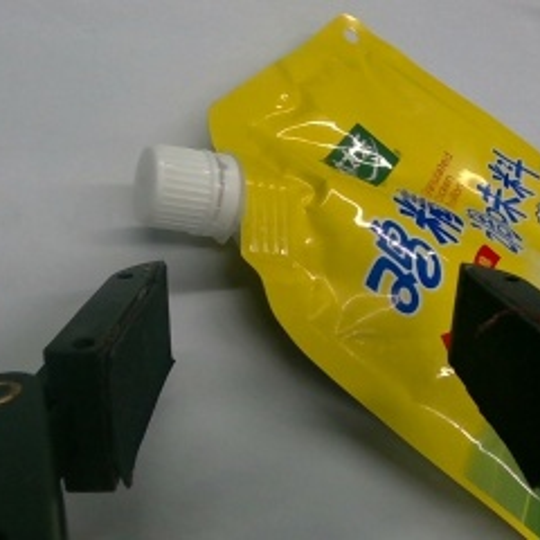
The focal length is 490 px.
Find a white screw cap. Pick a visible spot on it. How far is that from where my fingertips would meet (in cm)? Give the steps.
Where the fingertips would meet: at (307, 302), depth ≈ 11.4 cm
White screw cap: at (190, 183), depth ≈ 11.6 cm
Forward = object depth - fingertip depth = 11.6 - 11.4 = 0.2 cm
Right of the fingertips ≈ -2.7 cm
Down from the fingertips ≈ -2.8 cm
Total distance = √(forward² + right² + down²) = √(0.2² + (-2.7)² + (-2.8)²) = 3.9 cm
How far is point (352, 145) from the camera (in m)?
0.159
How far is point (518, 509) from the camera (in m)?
0.101
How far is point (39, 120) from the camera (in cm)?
13.8
